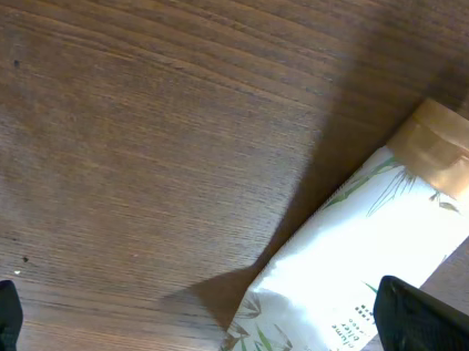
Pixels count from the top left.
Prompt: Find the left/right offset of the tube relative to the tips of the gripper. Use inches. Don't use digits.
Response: Three inches right.

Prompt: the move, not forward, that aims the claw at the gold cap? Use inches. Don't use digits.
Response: Four inches right / one inch up.

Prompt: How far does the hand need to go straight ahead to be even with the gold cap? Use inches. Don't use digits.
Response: Two inches.

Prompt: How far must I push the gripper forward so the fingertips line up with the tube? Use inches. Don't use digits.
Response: Two inches.

